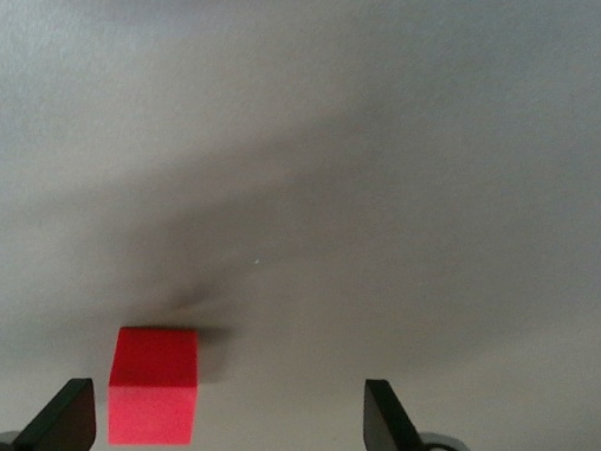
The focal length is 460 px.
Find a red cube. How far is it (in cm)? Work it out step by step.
Position in the image: (154, 372)
Opposite edges: (152, 328), (152, 444)
Size in the image = 444 - 328 = 116 px
Real size ≈ 4.8 cm
Distance = focal length * real size / size in the image = 460 * 4.8 / 116 = 19.0 cm
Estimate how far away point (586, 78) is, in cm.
17.2
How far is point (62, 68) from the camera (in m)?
0.148
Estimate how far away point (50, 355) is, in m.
0.205
